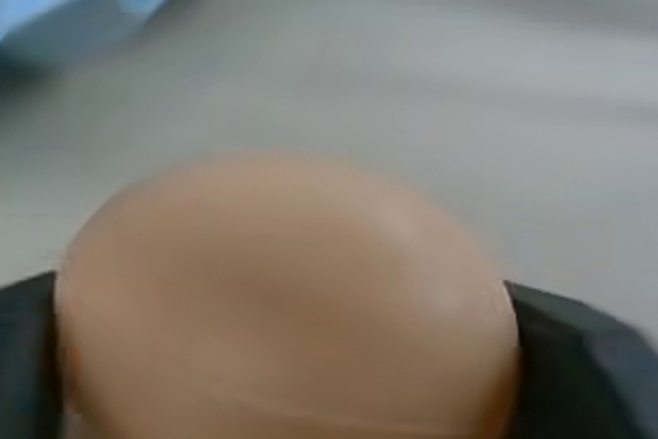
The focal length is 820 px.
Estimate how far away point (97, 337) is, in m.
0.09
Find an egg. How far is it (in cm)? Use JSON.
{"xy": [287, 331], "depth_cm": 8.0}
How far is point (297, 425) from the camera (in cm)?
7.8
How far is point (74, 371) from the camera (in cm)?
8.8
